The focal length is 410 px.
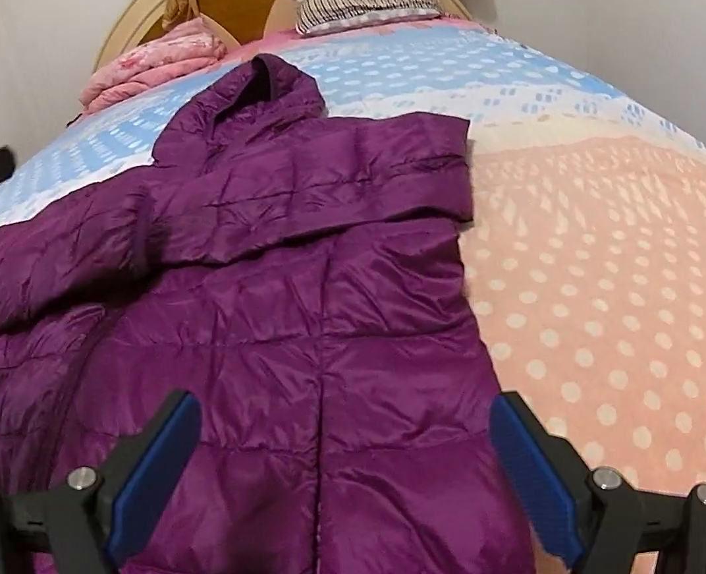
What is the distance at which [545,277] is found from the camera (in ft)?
0.659

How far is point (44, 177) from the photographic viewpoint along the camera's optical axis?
665 mm

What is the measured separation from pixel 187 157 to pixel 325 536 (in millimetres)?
428

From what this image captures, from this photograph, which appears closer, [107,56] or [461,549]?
[461,549]

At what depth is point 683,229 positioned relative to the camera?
215 mm

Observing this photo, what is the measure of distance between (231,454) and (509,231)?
20.2 centimetres

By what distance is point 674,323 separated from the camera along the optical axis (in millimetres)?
161

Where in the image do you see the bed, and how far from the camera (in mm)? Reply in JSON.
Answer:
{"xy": [649, 297], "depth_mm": 178}

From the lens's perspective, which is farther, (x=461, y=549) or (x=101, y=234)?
(x=101, y=234)

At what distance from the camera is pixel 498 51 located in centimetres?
67.4

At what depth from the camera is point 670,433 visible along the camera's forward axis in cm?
12.2

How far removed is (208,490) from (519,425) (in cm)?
10.7

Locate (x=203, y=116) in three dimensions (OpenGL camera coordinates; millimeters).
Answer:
(-210, 242, -509)

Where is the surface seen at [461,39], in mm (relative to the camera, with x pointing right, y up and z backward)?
(265, 595, -819)

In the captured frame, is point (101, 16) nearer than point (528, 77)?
No

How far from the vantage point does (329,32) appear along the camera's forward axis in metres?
1.270

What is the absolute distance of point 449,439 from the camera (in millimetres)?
129

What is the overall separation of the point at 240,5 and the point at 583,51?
164.8cm
